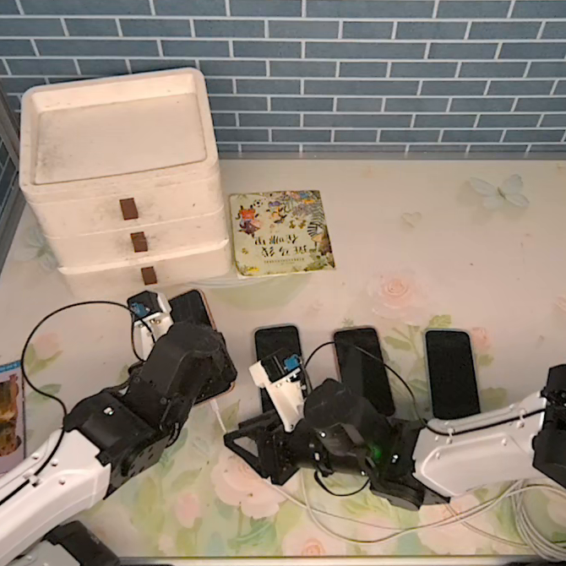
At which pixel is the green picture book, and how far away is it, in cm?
(281, 231), 111.4 cm
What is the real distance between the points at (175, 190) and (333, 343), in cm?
33.9
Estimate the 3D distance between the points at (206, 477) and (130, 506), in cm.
10.4
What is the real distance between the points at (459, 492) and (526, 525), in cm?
24.8
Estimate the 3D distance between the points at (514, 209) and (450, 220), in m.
0.13
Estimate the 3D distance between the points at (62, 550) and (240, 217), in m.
0.60
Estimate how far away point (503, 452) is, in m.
0.54
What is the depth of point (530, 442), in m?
0.51
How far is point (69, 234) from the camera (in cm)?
91.6
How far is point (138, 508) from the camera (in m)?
0.82
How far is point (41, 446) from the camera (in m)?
0.55
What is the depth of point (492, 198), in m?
1.18
